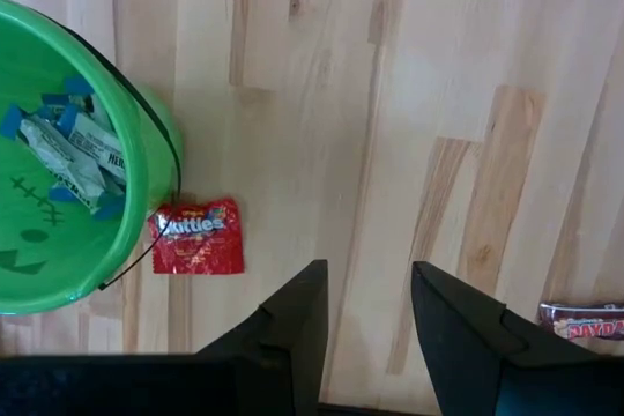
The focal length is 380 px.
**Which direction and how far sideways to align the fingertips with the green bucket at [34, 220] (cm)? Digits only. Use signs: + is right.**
-23.6

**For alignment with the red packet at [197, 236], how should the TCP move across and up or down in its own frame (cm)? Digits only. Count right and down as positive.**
-13.5, 7.8

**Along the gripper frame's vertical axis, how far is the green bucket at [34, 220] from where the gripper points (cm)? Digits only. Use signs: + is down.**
4.4

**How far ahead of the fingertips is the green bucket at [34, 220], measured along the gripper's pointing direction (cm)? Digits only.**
15.9

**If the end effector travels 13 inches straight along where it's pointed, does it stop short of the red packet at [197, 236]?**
Nope

